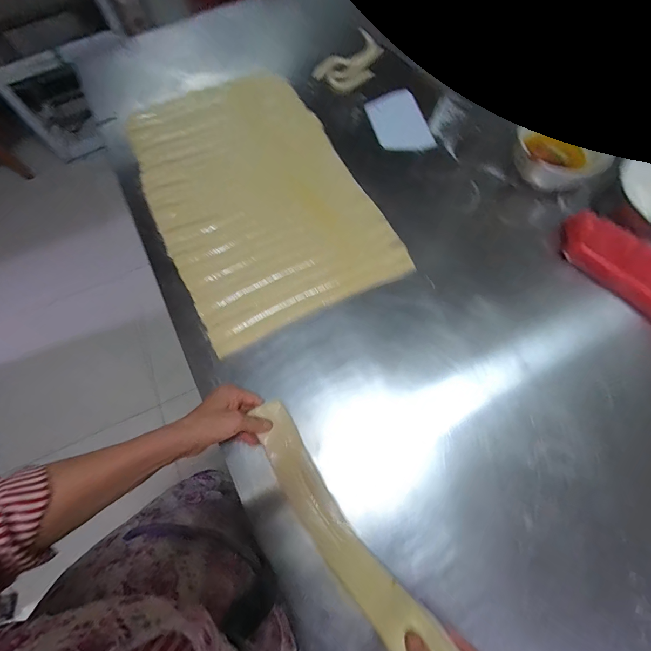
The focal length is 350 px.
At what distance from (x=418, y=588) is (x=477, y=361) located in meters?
0.31

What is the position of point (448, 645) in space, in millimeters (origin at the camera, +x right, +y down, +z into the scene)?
(123, 320, 349)

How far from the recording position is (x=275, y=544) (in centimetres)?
46.1

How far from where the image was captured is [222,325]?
55.8cm

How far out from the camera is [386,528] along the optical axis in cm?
48.2

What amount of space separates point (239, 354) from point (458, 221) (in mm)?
468

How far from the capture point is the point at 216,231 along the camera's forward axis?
0.62 m

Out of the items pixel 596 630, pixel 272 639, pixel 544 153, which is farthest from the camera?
pixel 544 153

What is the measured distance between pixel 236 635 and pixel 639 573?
508mm

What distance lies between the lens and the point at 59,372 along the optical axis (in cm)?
157.9

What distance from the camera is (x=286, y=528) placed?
0.47m

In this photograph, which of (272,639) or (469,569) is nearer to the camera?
(272,639)

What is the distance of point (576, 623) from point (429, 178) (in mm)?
691

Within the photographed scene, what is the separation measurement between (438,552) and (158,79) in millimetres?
1215

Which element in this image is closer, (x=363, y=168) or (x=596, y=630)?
(x=596, y=630)

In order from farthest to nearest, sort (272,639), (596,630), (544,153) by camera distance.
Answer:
(544,153) > (596,630) > (272,639)

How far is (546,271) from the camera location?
633mm

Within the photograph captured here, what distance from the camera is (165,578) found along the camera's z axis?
335 mm

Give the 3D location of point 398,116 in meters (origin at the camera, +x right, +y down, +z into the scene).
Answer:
(0.152, -0.435, 0.727)

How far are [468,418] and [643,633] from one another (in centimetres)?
31.2

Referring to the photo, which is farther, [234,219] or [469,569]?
[234,219]

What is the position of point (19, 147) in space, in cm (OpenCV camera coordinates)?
(-160.2, -93.4, 183.1)

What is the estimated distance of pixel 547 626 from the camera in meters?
0.44
